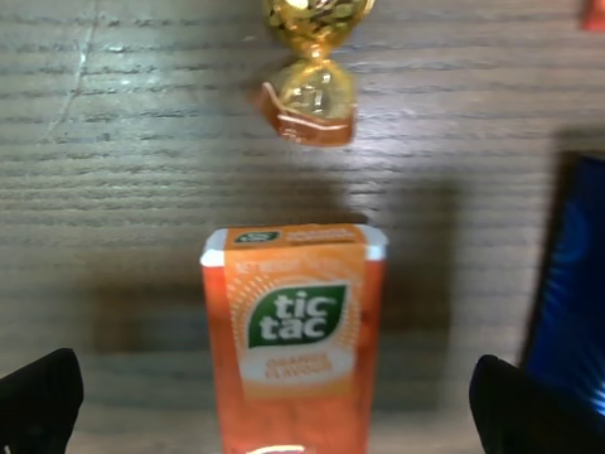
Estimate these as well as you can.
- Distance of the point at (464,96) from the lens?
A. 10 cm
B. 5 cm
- A
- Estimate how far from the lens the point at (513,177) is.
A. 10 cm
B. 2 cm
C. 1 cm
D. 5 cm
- A
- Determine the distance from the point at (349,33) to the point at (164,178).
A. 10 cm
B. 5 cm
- B
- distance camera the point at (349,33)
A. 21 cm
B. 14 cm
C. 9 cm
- C
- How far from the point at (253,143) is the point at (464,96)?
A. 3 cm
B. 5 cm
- B
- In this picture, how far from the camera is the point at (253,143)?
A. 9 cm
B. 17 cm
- A
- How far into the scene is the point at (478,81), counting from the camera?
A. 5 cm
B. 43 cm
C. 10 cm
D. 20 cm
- C
